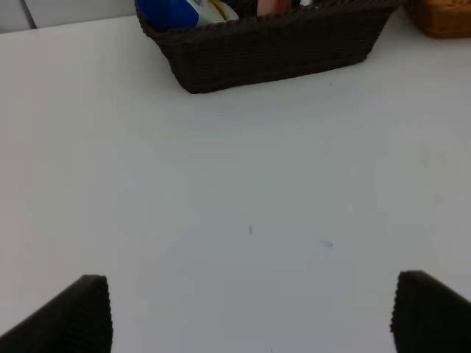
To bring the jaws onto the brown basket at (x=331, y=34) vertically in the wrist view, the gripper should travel three centimetres up.
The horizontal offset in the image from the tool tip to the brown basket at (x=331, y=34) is ten centimetres right.
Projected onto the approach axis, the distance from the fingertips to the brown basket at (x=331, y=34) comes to forty-two centimetres.
